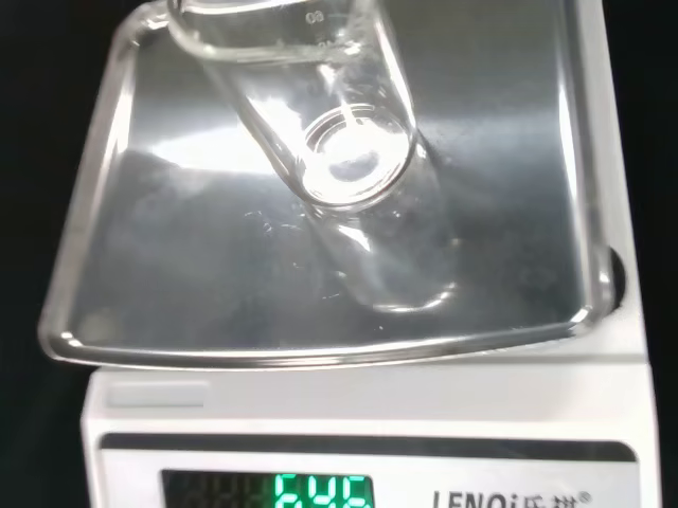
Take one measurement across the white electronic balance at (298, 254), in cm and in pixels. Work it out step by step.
True size ~ 19.6 cm
Endpoints: (59, 254), (634, 254)
Size in the image = 634 - 59 = 575 px
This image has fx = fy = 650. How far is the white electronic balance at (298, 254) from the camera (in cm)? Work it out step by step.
Depth = focal length * true size / size in the image = 650 * 19.6 / 575 = 22.2 cm
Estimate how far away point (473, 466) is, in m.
0.181
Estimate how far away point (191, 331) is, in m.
0.217
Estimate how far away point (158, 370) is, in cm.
21.4
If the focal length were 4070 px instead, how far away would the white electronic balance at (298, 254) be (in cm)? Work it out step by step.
Depth = focal length * true size / size in the image = 4070 * 19.6 / 575 = 138.7 cm
